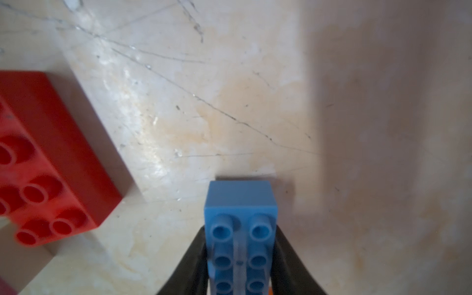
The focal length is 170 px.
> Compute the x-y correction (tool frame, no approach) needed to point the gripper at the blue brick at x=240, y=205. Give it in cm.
right: 0.1 centimetres, then up: 3.4 centimetres
